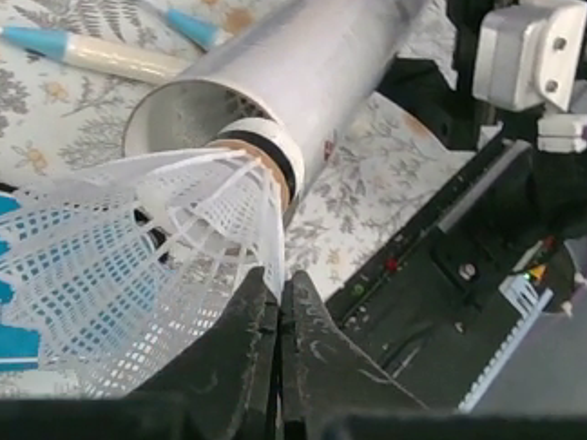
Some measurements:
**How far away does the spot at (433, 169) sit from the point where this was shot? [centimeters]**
69.3 cm.

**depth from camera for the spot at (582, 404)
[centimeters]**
66.8 cm.

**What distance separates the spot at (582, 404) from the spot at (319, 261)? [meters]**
0.292 m.

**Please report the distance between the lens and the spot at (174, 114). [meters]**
0.245 m.

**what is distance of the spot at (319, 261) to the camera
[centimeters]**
60.1 cm.

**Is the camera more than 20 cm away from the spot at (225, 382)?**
No.

